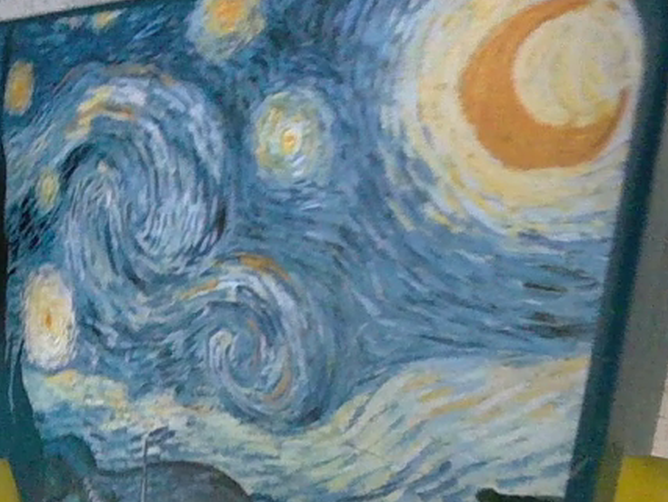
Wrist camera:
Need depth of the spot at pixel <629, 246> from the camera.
6.8 centimetres.
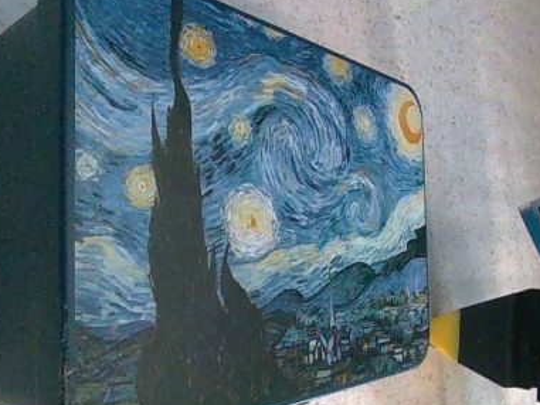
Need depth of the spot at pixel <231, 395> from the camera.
16.1 centimetres.
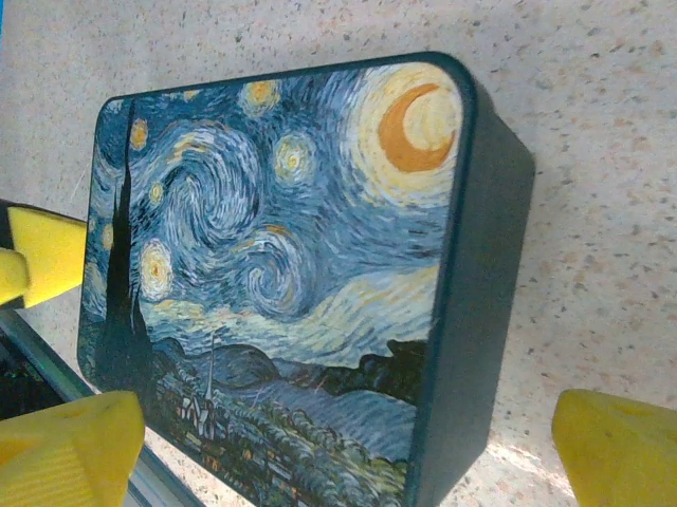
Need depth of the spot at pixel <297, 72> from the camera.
11.5 centimetres.
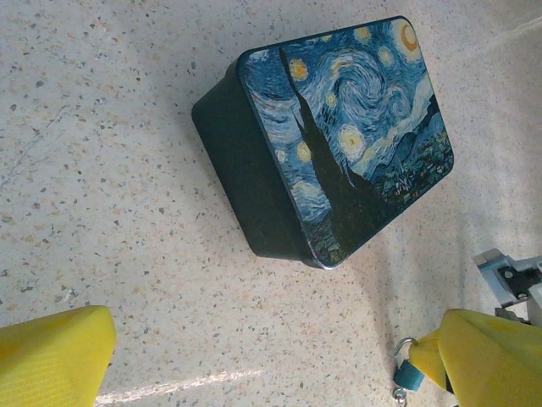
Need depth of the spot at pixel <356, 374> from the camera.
29.5 centimetres.
